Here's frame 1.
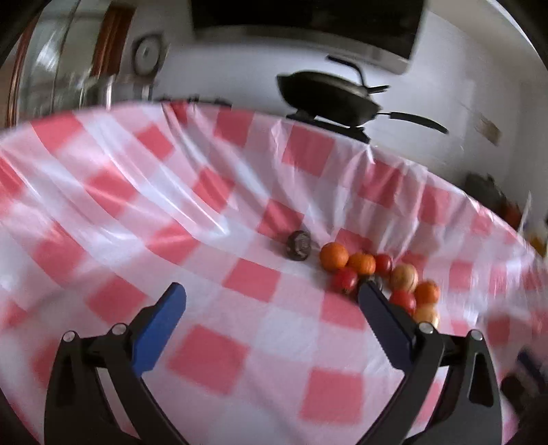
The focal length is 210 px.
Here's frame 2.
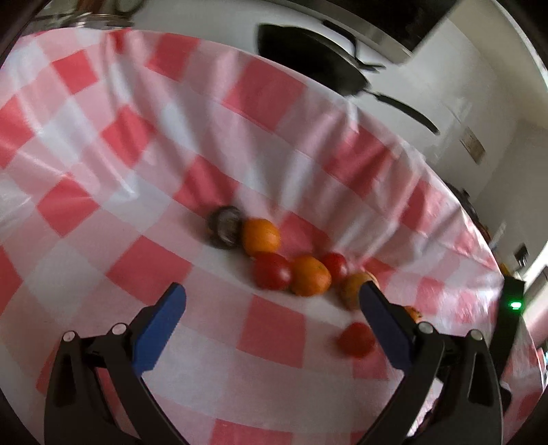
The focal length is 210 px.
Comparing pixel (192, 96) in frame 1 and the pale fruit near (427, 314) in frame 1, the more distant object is pixel (192, 96) in frame 1.
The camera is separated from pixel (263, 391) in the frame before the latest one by 129 mm.
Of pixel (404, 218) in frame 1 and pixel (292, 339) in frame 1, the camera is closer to pixel (292, 339) in frame 1.
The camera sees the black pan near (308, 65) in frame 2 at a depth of 322 mm.
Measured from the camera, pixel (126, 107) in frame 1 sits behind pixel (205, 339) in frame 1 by 45 mm.
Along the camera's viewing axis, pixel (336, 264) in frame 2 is 211 mm out.
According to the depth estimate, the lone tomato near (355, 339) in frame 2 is 161 mm from the camera.
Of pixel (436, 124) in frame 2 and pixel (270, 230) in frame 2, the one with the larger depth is pixel (436, 124) in frame 2.
